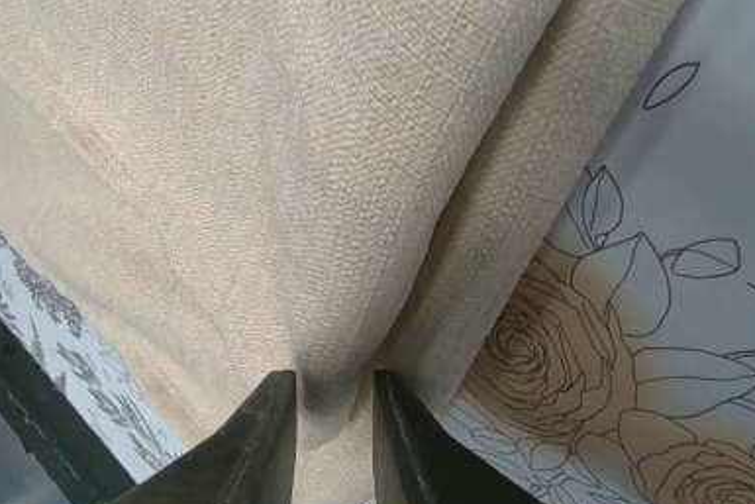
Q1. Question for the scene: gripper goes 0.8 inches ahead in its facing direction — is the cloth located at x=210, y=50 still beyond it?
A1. Yes

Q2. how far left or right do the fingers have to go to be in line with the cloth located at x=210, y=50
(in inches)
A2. The lateral offset of the cloth located at x=210, y=50 from the gripper fingertips is 0.9 inches left.

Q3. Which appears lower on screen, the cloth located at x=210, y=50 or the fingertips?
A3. In the frame, the fingertips appear lower than the cloth located at x=210, y=50.

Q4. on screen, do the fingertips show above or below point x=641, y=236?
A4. The fingertips appear below point x=641, y=236 in the picture.

